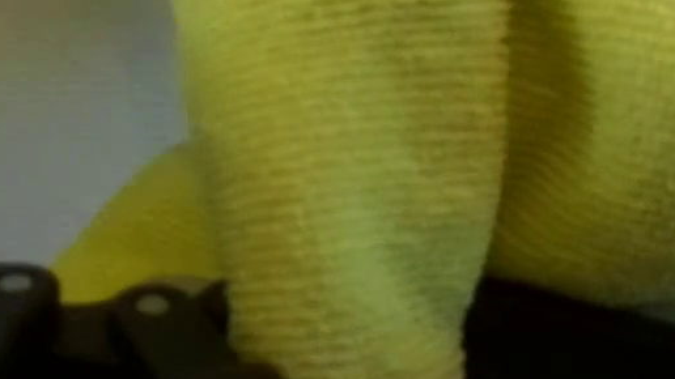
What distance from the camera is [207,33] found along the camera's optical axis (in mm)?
124

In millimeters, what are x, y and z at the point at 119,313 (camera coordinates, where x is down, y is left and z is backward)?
(16, 28, -122)

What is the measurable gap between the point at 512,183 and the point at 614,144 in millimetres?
15

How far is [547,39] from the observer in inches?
5.12

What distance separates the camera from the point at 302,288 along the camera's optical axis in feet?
0.40

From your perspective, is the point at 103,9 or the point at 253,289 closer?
the point at 253,289

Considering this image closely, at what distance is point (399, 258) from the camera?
0.13 m

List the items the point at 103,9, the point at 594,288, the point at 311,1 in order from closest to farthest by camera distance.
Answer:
the point at 311,1 → the point at 594,288 → the point at 103,9

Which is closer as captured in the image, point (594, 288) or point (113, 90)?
point (594, 288)

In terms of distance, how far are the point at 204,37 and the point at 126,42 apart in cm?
16.9

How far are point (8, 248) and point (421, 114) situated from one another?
0.709 ft

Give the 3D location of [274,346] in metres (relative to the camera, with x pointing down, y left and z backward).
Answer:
(0.019, 0.008, -0.121)

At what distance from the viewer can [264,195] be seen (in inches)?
4.77

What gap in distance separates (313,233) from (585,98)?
0.04 metres

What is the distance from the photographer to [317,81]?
0.12m

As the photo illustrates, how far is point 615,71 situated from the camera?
126 mm

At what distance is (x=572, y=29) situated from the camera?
128mm

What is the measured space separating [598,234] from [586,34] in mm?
27

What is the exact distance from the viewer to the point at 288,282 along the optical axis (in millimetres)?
121

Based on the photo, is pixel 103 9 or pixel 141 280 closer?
pixel 141 280

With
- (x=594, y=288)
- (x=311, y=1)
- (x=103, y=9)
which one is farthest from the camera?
(x=103, y=9)

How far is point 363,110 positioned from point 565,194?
32mm

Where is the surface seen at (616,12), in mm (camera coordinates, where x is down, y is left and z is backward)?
(-22, -34, -125)
